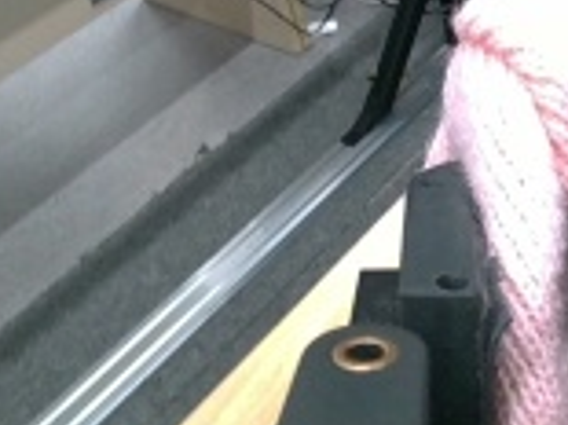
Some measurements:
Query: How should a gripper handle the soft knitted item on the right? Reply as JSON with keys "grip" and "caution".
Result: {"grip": "pinch a thick fold gently", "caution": "avoid snagging or pulling the loops of yarn"}
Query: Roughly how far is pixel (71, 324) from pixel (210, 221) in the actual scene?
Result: 0.28 metres
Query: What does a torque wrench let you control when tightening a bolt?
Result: How much torque is applied
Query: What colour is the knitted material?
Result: The knitted material is pink.
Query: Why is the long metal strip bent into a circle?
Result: It isn't; the strip is straight.
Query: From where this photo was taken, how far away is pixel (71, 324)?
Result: 1.39 metres
